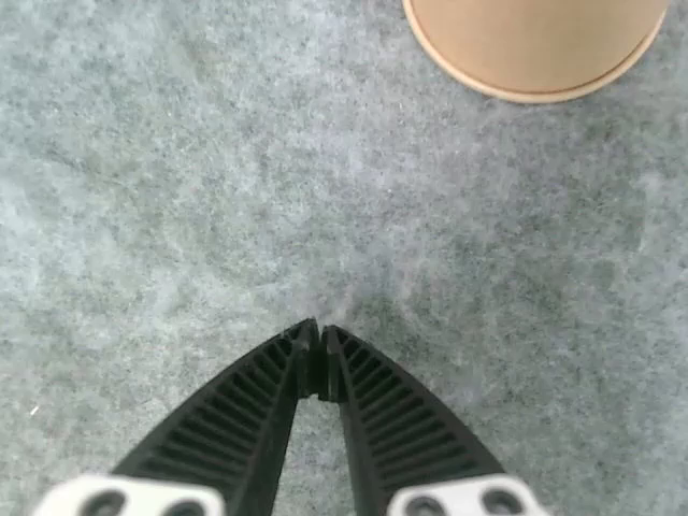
> Which is nearer in depth, the point at x=474, y=486 or the point at x=137, y=401?
point at x=474, y=486
> what is distance of the point at x=595, y=241 to the camera
Give it in inches.
5.4
> How far away from the viewer does the point at x=359, y=178 sit, in inches?
5.5
> From this vantage point, how far off is the point at x=112, y=214, in inches?
5.5
> What is the distance between the point at x=112, y=214 and the point at x=359, y=178, measured point to point, in inches?
2.8
